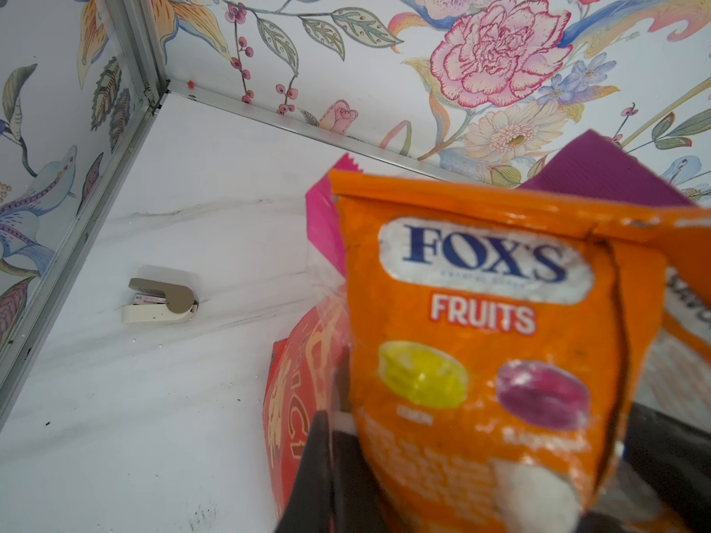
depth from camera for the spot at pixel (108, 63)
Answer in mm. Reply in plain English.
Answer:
Looks like 335 mm.
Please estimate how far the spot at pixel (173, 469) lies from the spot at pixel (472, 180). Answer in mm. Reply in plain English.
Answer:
568 mm
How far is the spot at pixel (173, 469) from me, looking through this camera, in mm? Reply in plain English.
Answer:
262 mm from the camera.
